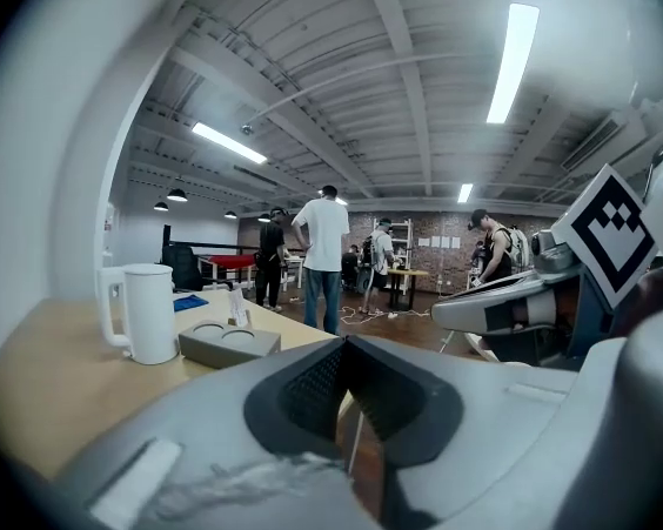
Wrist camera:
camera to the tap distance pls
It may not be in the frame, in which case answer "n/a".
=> n/a
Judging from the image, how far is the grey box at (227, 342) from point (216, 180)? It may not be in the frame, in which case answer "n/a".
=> Straight line: 5.51 m.
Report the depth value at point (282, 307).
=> The depth is 2.95 m.
